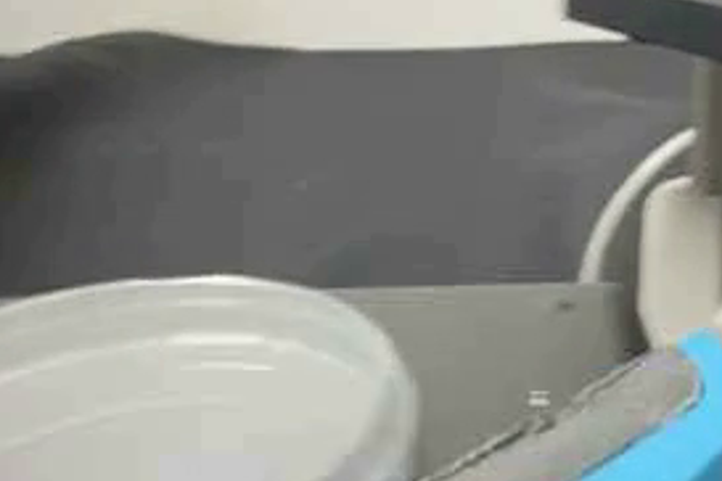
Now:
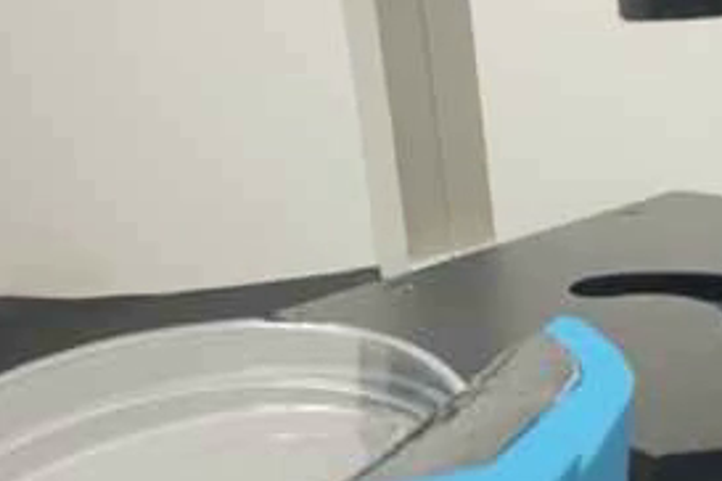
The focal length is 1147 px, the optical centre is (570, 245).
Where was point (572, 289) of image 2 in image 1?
out of view
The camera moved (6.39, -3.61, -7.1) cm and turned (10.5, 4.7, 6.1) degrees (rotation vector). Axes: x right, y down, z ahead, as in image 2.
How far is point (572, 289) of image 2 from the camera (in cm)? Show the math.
In image 1: out of view, so can't triangulate
Depth by eye ≈ 37.0 cm
